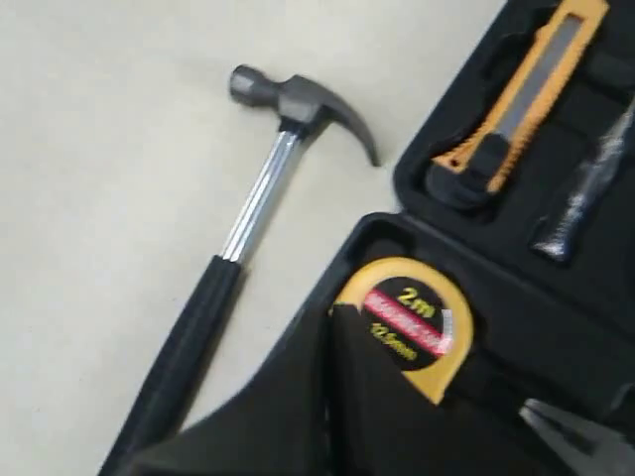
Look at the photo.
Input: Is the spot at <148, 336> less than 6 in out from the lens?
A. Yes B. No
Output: B
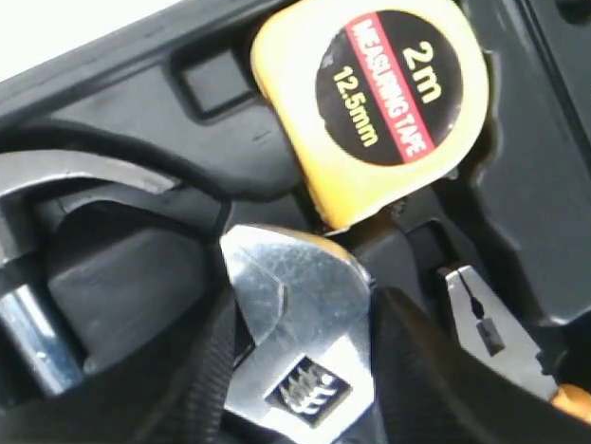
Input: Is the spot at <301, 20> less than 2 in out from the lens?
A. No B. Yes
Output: A
